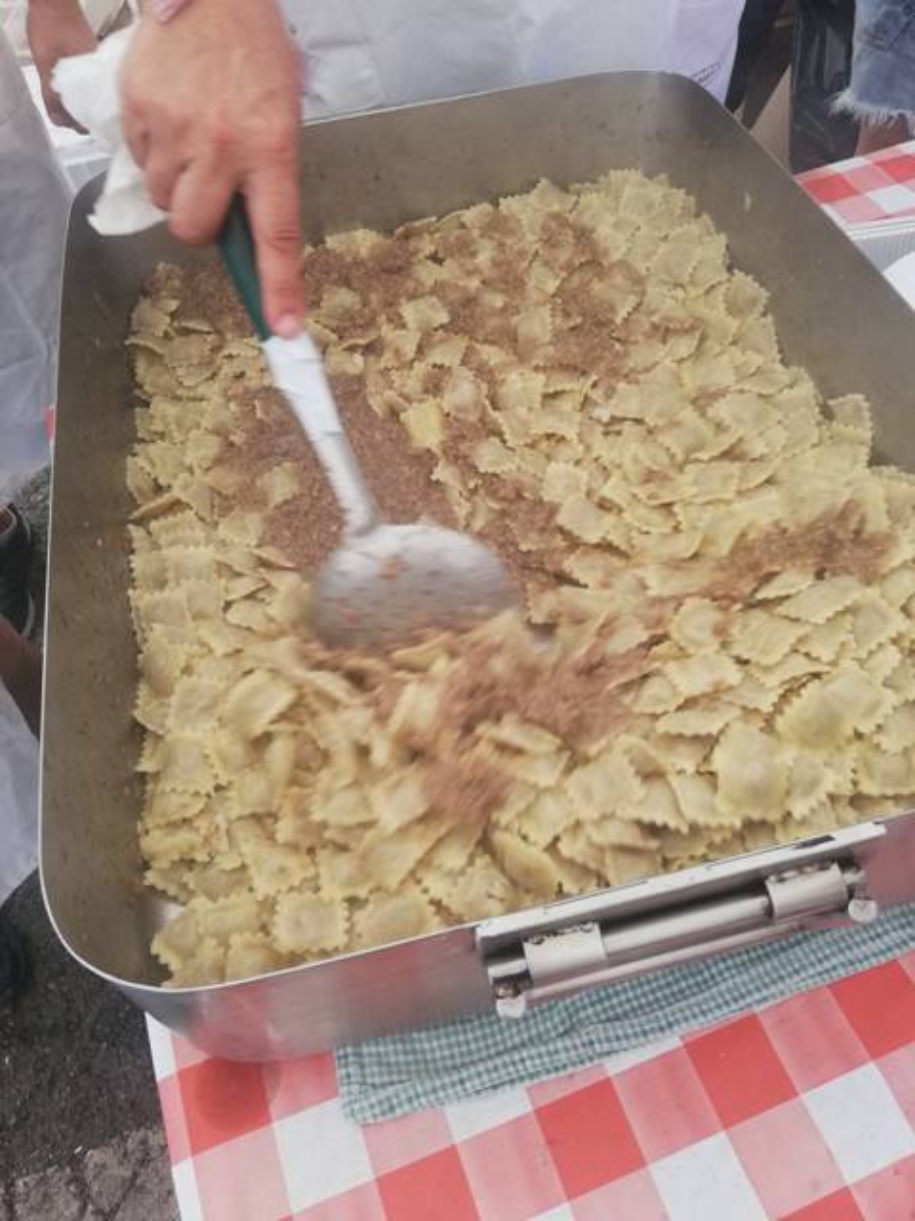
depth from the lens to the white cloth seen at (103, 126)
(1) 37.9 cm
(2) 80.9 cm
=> (2)
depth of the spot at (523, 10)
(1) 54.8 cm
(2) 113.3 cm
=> (2)
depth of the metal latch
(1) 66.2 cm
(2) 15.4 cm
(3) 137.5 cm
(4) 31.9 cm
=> (1)
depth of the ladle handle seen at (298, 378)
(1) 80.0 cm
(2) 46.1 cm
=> (1)
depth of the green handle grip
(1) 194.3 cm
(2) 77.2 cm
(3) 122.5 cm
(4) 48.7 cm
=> (2)
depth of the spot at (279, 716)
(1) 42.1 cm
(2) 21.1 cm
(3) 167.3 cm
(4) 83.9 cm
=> (4)
